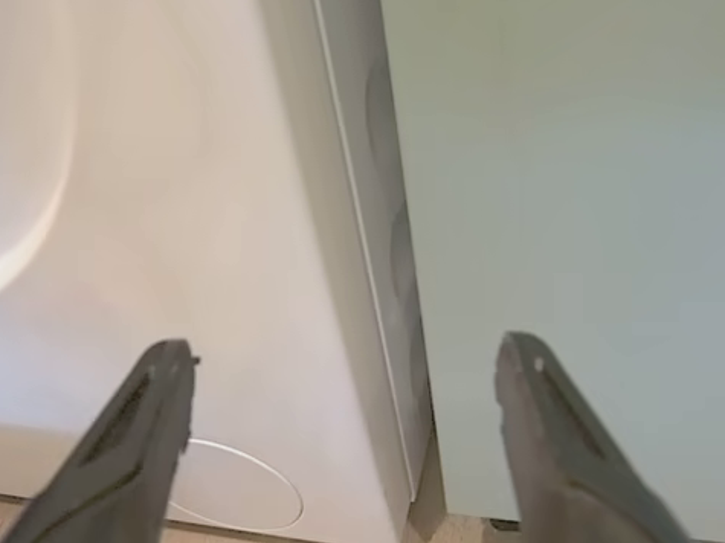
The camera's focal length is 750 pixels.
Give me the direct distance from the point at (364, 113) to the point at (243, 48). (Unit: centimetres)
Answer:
It comes to 5.4 cm.
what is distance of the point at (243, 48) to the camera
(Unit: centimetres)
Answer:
I'd say 24.9 cm.
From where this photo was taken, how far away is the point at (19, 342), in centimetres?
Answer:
The camera is 41.3 cm from the point at (19, 342).
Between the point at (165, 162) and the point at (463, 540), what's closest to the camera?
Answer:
The point at (165, 162), it seems.
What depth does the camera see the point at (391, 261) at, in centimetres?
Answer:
It's about 33.6 cm away.
